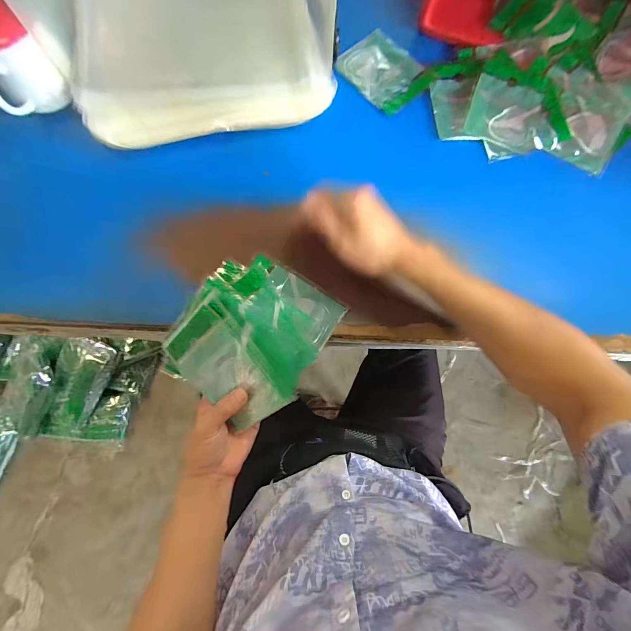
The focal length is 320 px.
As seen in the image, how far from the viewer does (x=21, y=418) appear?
37.42 inches

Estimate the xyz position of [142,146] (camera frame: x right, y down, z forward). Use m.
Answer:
(-0.235, -0.229, 0.431)

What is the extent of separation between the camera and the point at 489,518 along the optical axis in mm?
1002

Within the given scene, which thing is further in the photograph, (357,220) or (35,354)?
(35,354)

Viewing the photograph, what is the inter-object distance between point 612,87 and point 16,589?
182.0cm

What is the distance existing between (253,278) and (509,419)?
3.723 ft

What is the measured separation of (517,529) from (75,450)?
4.692 ft

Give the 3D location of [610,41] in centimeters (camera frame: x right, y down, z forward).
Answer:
(46.2, -42.8, 49.8)

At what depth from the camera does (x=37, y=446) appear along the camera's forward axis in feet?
3.331

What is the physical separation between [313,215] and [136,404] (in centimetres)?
101.7

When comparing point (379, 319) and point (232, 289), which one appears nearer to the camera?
point (232, 289)

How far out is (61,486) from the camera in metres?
1.010

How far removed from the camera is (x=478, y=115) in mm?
481

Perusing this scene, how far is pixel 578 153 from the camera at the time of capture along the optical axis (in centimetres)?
48.2

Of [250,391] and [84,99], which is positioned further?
[84,99]

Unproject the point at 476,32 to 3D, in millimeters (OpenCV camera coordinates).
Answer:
(254, -446, 502)

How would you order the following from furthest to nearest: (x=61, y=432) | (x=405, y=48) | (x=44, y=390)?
(x=61, y=432) → (x=44, y=390) → (x=405, y=48)

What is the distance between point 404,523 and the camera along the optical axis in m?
0.370

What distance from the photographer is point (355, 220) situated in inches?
12.94

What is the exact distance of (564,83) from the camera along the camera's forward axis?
0.490m

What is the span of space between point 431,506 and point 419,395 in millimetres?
230

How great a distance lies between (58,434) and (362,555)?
109.3cm

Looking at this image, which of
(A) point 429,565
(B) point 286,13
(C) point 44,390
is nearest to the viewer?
(A) point 429,565
